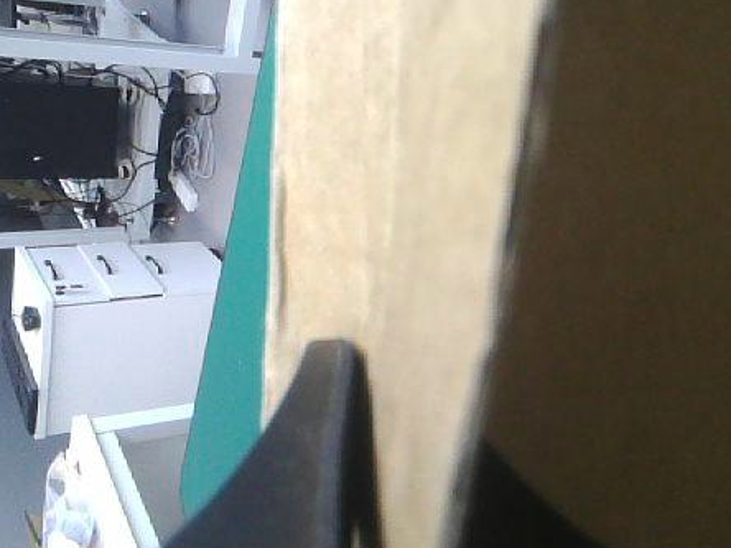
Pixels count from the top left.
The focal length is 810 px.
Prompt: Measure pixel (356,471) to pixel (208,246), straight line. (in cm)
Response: 234.1 centimeters

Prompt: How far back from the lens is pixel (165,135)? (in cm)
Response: 245.2 centimeters

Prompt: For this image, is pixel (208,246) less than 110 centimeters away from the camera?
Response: no

